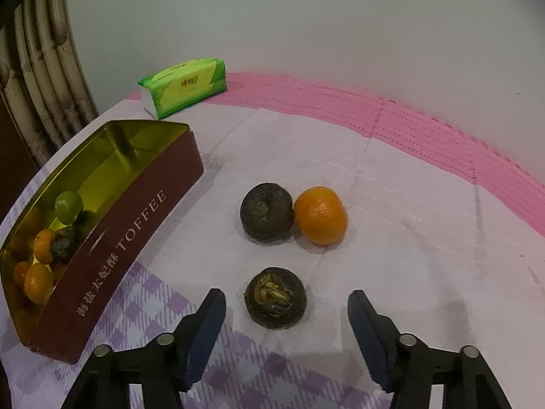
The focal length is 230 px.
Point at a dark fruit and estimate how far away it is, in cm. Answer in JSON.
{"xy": [275, 302], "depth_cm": 12.5}
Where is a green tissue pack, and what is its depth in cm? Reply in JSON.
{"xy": [184, 85], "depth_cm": 28.5}
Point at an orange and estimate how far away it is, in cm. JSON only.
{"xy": [320, 215], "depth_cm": 14.5}
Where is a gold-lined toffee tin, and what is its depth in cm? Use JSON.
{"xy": [133, 210], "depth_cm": 14.7}
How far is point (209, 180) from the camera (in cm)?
21.0
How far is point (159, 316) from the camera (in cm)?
13.6
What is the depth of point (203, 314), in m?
0.088
